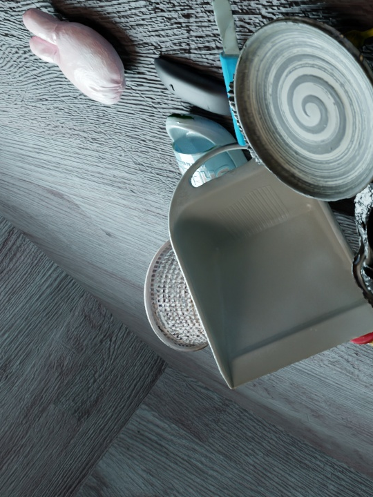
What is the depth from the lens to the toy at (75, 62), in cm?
84.8
